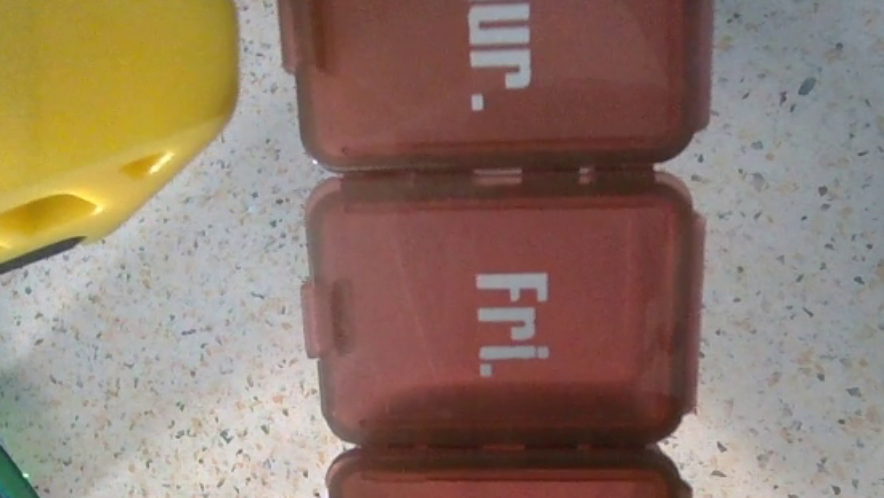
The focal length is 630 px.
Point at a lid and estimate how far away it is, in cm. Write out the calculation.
Pixel: (461, 55)
Endpoints: (286, 58), (709, 58)
Span in the image = 709 - 286 = 423 px
Real span ≈ 4.0 cm
Distance from the camera = focal length × real span / span in the image = 630 × 4.0 / 423 = 6.0 cm
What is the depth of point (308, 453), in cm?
22.0
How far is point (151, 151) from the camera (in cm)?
6.8
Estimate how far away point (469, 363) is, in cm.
6.4
